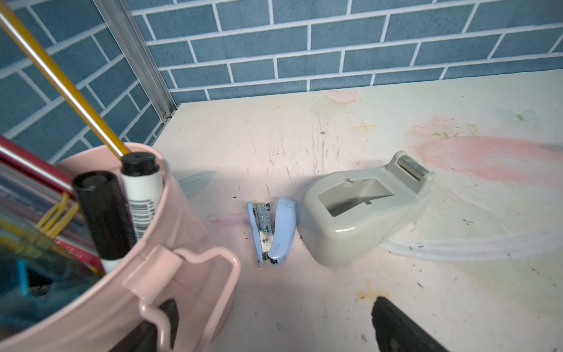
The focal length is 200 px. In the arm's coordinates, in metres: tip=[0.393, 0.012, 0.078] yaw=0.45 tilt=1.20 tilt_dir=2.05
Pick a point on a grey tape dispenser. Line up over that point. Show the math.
Grey tape dispenser: at (359, 213)
Spot straight below the gripper: (283, 326)
Gap right in the picture ≈ 0.061 m
Gap up in the picture ≈ 0.058 m
Picture right, in the arm's axes = (cos(yaw), sin(yaw)) = (cos(0.45), sin(0.45)) = (0.900, 0.435)
Picture up, in the arm's axes = (-sin(yaw), cos(yaw)) = (-0.435, 0.900)
Move = gap right × picture right + gap up × picture up = 0.061 × (0.900, 0.435) + 0.058 × (-0.435, 0.900) = (0.030, 0.079) m
Goal = tip + move = (0.393, 0.012) + (0.030, 0.079) = (0.423, 0.091) m
Distance to move = √(0.030² + 0.079²) = 0.085 m
Already lined up (within 0.02 m)? 0.085 ≥ 0.02, so no
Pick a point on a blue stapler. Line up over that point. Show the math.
Blue stapler: at (271, 231)
Spot straight below the gripper: (283, 326)
Gap right in the picture ≈ -0.008 m
Gap up in the picture ≈ 0.064 m
Picture right, in the arm's axes = (cos(yaw), sin(yaw)) = (cos(0.45), sin(0.45)) = (0.900, 0.435)
Picture up, in the arm's axes = (-sin(yaw), cos(yaw)) = (-0.435, 0.900)
Move = gap right × picture right + gap up × picture up = -0.008 × (0.900, 0.435) + 0.064 × (-0.435, 0.900) = (-0.035, 0.054) m
Goal = tip + move = (0.393, 0.012) + (-0.035, 0.054) = (0.358, 0.066) m
Distance to move = √((-0.035)² + 0.054²) = 0.064 m
Already lined up (within 0.02 m)? 0.064 ≥ 0.02, so no
